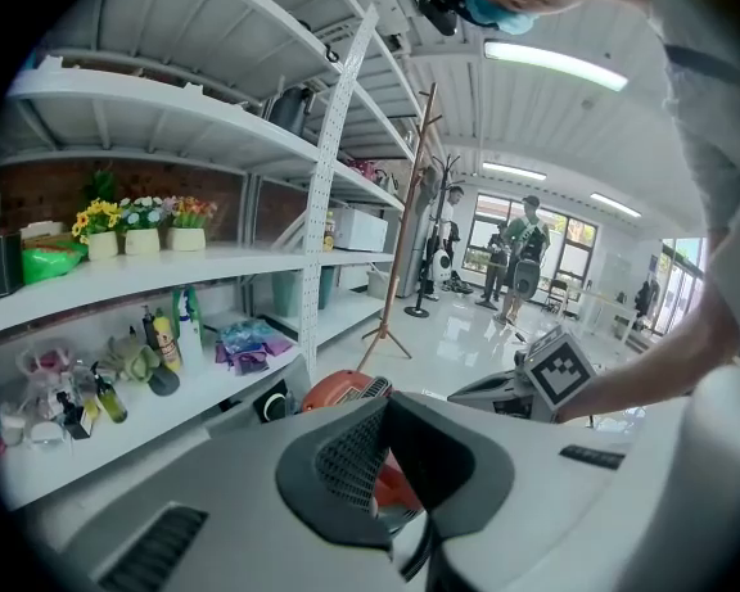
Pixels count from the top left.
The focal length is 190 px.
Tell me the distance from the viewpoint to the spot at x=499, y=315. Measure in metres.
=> ~2.521 m
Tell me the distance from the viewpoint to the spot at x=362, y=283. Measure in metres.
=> ~2.542 m
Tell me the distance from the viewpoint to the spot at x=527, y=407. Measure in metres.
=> ~0.169 m
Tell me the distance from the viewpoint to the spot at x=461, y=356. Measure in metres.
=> ~1.358 m
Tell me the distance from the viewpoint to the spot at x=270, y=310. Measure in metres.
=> ~1.223 m
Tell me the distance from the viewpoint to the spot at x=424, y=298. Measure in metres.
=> ~2.795 m
